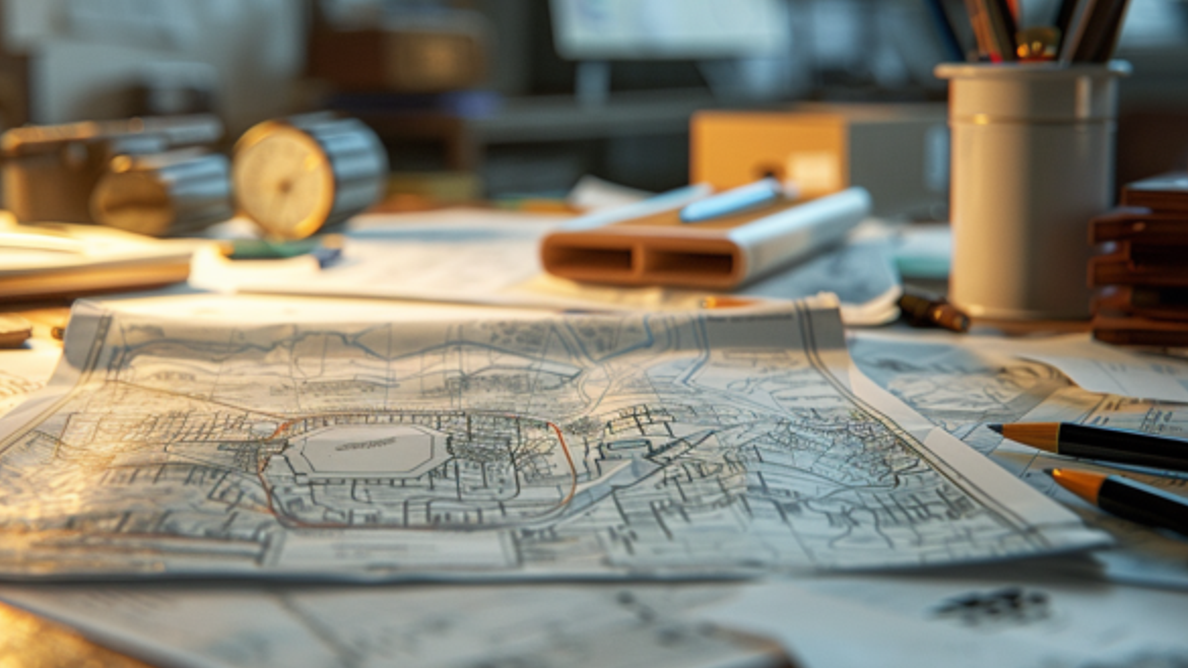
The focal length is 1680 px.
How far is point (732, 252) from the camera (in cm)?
79.9
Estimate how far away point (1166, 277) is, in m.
0.700
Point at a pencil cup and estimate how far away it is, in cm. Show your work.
Pixel: (1028, 183)
Endpoints: (1014, 317), (1040, 63)
Apparent size = sqrt((1040 - 1014)^2 + (317 - 63)^2) = 255 px
Actual size ≈ 11.3 cm
Distance = focal length * actual size / apparent size = 1680 * 11.3 / 255 = 74.4 cm
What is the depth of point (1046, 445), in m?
0.544
